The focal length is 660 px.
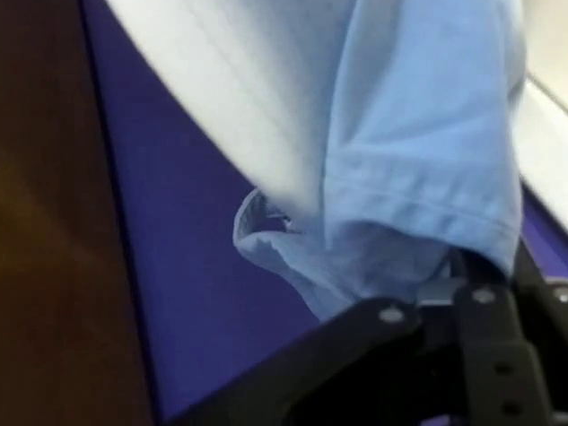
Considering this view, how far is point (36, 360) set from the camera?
1.419ft

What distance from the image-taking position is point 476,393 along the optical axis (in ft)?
0.298

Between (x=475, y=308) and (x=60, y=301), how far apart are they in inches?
16.40

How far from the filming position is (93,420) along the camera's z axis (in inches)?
16.61

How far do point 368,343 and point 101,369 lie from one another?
1.247ft

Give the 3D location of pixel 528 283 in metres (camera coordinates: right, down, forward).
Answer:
(0.051, 0.015, 0.133)

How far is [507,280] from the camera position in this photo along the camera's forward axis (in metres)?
0.139

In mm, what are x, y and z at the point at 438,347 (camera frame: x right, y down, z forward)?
(29, 25, 119)

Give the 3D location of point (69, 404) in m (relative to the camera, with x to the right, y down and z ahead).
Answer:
(-0.128, 0.116, 0.422)

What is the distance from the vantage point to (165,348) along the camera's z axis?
1.628 ft

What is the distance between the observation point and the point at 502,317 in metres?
0.117

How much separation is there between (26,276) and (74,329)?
0.050m

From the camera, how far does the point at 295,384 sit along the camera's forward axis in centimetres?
10.3

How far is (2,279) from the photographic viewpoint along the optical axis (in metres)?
0.462

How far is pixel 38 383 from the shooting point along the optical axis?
0.419 metres
